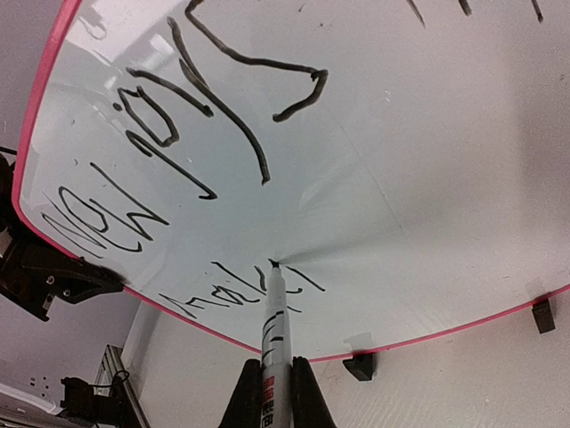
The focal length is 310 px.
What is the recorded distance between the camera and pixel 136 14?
0.217 ft

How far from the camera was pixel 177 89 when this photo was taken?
0.084 metres

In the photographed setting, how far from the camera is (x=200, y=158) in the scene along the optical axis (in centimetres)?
10.4

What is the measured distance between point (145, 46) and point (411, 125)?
0.268 feet

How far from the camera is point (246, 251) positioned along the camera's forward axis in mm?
144

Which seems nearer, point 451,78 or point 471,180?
point 451,78

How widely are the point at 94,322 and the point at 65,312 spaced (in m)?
0.078

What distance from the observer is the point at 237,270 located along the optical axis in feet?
0.517

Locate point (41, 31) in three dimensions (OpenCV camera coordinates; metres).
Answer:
(-0.514, -0.399, 0.444)

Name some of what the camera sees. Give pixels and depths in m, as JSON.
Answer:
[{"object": "board", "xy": [427, 178], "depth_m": 0.098}, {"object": "marker", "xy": [275, 334], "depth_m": 0.102}]

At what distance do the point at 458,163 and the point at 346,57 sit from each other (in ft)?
0.172

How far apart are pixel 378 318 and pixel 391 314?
0.034 feet

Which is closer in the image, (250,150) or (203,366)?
(250,150)

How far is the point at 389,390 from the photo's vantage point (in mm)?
222

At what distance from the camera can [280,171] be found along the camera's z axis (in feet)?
0.343

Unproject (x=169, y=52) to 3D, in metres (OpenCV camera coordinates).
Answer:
(-0.031, -0.046, 0.075)

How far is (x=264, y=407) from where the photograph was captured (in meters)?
0.073

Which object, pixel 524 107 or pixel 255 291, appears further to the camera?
pixel 255 291
